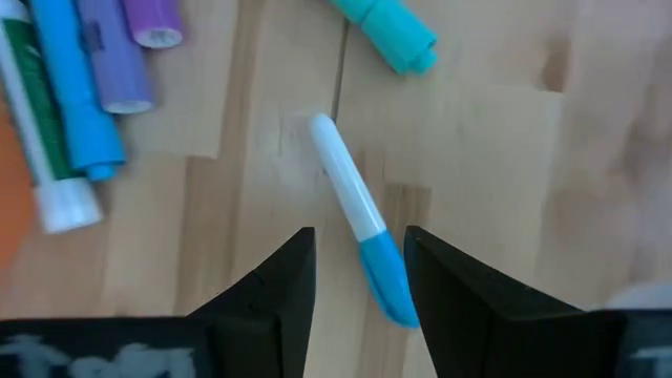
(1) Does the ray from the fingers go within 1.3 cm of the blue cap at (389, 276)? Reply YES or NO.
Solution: NO
